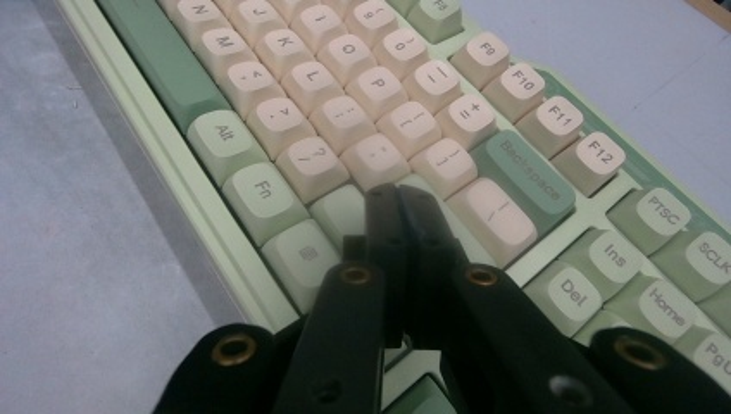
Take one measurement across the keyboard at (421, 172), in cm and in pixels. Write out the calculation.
Physical size: about 19.9 cm
Edge pixels: (139, 135), (706, 210)
Size in the image = sqrt((706 - 139)^2 + (210 - 135)^2) = 572 px
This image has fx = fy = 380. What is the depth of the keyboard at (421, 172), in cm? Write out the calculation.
Depth = focal length * physical size / size in the image = 380 * 19.9 / 572 = 13.2 cm
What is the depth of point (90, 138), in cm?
13.6
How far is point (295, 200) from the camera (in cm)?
11.0
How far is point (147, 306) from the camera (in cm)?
11.4
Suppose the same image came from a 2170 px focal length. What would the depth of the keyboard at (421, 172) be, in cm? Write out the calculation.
Depth = focal length * physical size / size in the image = 2170 * 19.9 / 572 = 75.5 cm
